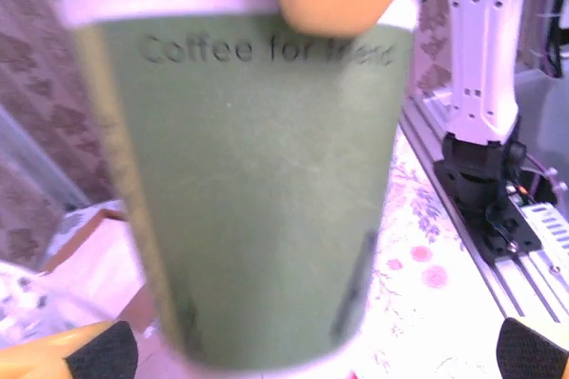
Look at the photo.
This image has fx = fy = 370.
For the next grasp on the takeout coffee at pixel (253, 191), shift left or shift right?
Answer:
left
